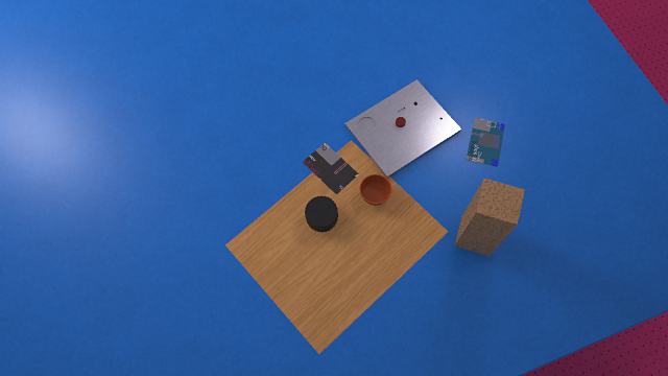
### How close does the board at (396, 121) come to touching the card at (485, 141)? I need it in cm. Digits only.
1.9

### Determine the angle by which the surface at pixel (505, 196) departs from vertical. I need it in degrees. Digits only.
90

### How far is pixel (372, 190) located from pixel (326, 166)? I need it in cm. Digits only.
9.1

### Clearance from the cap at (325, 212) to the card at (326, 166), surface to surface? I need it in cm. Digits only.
2.0

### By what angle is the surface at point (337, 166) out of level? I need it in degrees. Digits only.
0

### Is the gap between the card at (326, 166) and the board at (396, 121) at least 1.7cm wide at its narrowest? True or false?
True.

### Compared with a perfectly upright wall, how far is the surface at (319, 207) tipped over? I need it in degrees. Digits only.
90

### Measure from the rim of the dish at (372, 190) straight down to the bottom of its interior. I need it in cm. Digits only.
2.0

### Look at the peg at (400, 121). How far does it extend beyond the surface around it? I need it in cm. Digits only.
0.6

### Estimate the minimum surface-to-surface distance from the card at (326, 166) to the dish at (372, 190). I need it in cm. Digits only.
2.3

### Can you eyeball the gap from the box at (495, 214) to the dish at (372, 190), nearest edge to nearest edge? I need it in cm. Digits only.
12.1

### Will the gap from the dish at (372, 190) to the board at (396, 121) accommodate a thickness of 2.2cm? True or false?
False.

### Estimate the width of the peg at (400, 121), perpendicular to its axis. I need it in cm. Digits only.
1.8

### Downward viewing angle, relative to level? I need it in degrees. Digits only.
67

